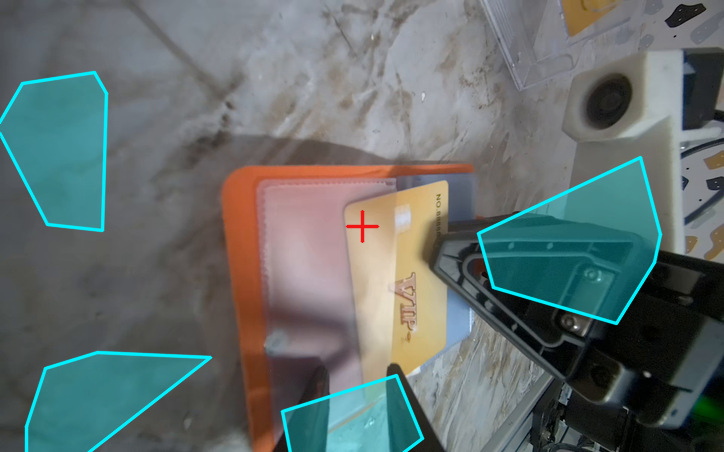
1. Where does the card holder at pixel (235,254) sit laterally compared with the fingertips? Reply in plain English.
Looks like 1.4 in left.
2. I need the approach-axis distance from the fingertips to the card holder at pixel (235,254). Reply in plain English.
The card holder at pixel (235,254) is 0.2 in ahead.
